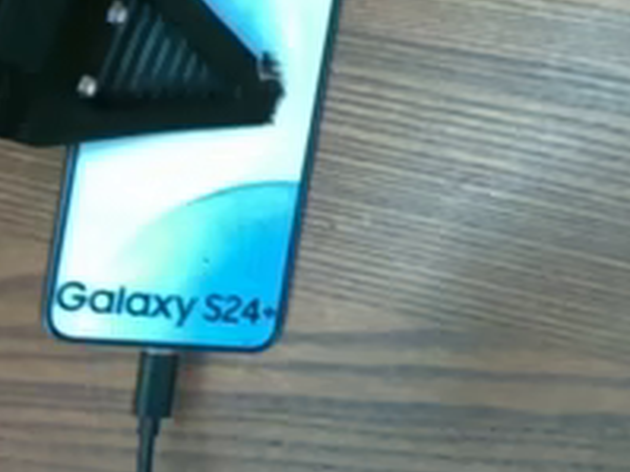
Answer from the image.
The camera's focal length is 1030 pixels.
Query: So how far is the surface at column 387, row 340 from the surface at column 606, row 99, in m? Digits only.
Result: 0.106
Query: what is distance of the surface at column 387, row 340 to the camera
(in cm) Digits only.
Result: 34.0
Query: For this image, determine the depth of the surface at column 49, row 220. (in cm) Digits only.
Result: 36.5
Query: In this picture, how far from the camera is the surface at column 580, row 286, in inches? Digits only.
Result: 12.8
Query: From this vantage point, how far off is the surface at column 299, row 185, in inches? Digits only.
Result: 13.4
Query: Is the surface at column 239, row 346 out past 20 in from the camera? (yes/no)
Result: No.
